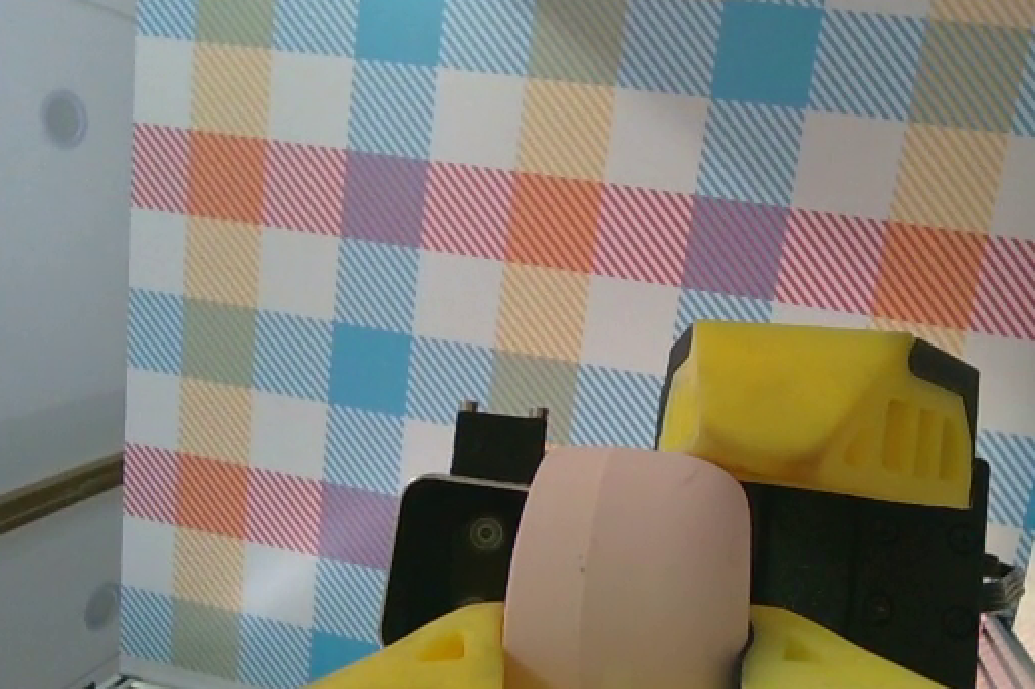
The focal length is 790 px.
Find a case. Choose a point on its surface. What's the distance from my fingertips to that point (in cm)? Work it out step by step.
Where the fingertips would meet: at (620, 656), depth ~ 9.3 cm
Case: at (628, 575), depth ~ 8.5 cm
Ahead = object depth - fingertip depth = 8.5 - 9.3 = -0.8 cm
Right of the fingertips ~ 0.1 cm
Down from the fingertips ~ -1.2 cm
Distance = sqrt(ahead**2 + right**2 + down**2) = sqrt((-0.8)**2 + 0.1**2 + (-1.2)**2) = 1.4 cm
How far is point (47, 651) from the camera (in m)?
2.032
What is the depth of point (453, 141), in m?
0.765
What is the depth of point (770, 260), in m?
0.731
